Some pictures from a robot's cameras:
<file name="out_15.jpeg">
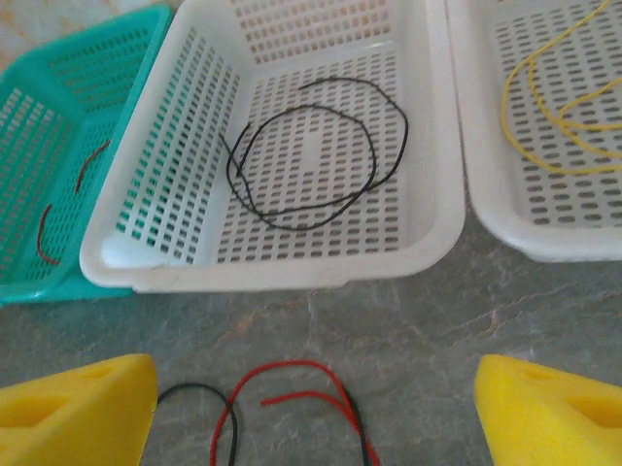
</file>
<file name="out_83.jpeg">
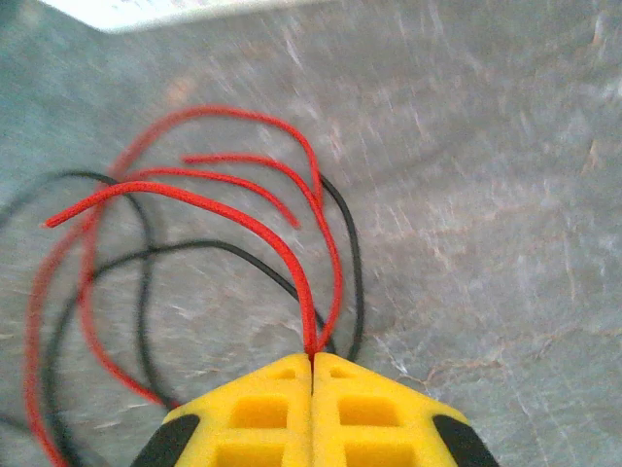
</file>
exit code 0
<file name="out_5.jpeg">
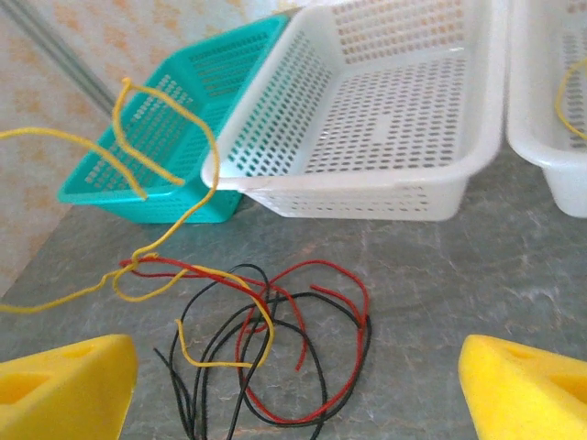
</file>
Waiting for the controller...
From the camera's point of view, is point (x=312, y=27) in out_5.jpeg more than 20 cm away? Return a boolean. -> true
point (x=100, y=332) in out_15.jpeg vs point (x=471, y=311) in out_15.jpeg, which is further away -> point (x=100, y=332) in out_15.jpeg
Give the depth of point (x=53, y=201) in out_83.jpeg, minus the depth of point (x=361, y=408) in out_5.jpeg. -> -7.4 cm
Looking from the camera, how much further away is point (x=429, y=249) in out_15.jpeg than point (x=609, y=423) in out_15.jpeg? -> 11.8 cm
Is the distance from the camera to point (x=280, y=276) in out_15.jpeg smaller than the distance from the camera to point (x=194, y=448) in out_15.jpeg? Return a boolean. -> true
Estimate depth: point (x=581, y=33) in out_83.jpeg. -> 16.5 cm
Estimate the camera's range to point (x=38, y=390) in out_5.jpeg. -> 6.4 cm
